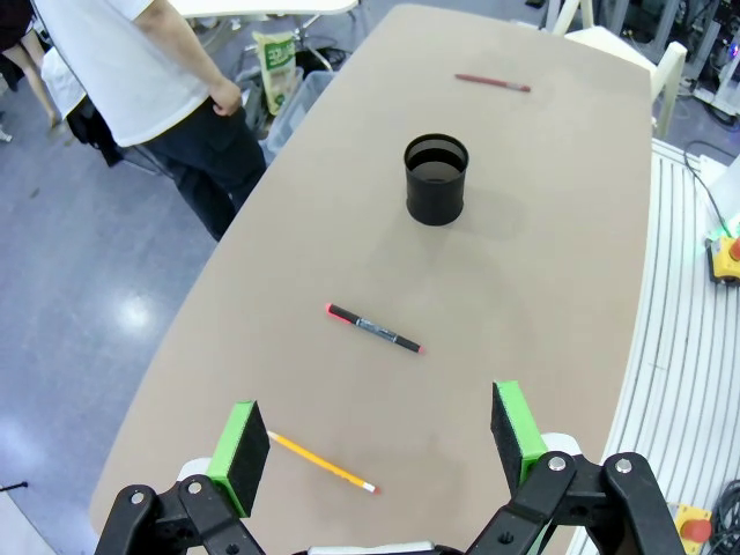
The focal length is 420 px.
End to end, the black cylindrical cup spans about 12.3cm.
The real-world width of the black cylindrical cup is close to 7.1cm.
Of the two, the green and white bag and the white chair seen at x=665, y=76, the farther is the green and white bag.
